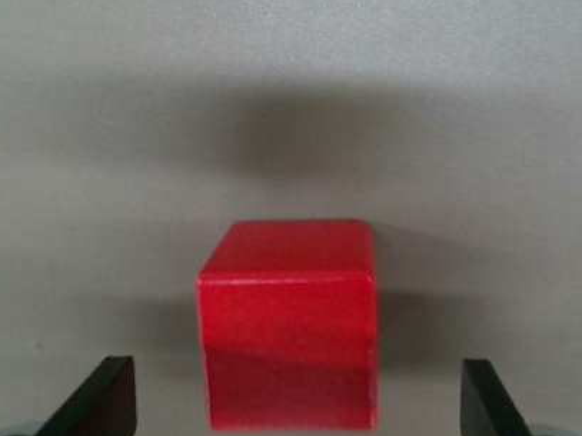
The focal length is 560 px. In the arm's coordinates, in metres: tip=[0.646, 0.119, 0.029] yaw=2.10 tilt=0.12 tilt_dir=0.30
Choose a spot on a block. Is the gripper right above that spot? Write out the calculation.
Block: pixel (289, 323)
Spot straight below the gripper: (300, 371)
Error right in the picture ~ -0.002 m
Error up in the picture ~ 0.021 m
Picture right, in the arm's axes = (cos(yaw), sin(yaw)) = (cos(2.10), sin(2.10)) = (-0.505, 0.863)
Picture up, in the arm's axes = (-sin(yaw), cos(yaw)) = (-0.863, -0.505)
Move = error right * picture right + error up * picture up = -0.002 * (-0.505, 0.863) + 0.021 * (-0.863, -0.505) = (-0.017, -0.012) m
New position = tip + move = (0.646, 0.119) + (-0.017, -0.012) = (0.629, 0.107) m
Length of the move = sqrt((-0.017)**2 + (-0.012)**2) = 0.021 m
Lined up (within 0.02 m)? 0.021 >= 0.02, so no
